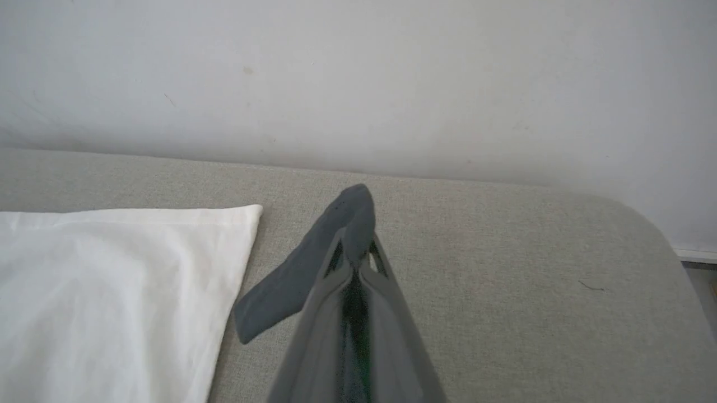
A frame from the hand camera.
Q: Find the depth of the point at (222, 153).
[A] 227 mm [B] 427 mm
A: [B]
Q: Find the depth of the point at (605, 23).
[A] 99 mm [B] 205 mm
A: [B]
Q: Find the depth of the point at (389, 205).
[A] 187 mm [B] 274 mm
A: [B]
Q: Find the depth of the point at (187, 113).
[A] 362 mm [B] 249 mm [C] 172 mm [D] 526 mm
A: [A]
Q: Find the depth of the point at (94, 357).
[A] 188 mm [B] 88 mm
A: [A]
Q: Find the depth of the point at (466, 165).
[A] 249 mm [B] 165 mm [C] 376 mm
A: [C]
